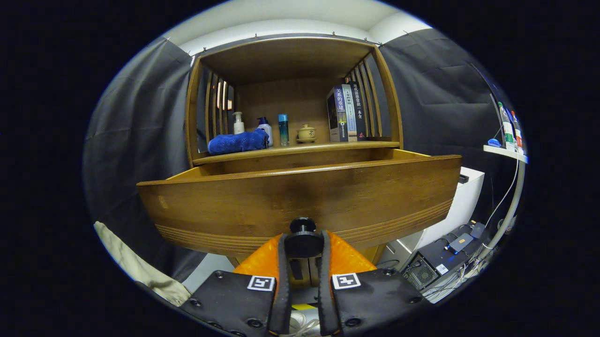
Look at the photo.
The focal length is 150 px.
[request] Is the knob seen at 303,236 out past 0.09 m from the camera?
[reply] yes
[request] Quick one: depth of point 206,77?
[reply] 0.753 m from the camera.
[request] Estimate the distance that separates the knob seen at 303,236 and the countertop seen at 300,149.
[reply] Best guess: 0.222 m.
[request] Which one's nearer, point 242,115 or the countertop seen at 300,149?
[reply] The countertop seen at 300,149, it seems.
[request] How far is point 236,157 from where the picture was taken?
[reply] Approximately 0.301 m.
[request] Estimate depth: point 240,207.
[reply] It's roughly 0.142 m from the lens.
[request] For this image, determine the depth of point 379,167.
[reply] That's 0.139 m.
